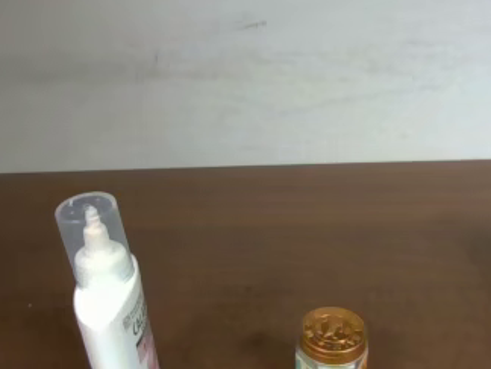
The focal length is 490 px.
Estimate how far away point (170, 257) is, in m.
0.453
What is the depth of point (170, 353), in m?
0.348
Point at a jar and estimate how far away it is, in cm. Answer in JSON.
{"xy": [332, 348], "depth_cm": 27.9}
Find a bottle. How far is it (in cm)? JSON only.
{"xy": [109, 301], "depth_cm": 24.0}
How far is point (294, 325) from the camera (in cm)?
36.7
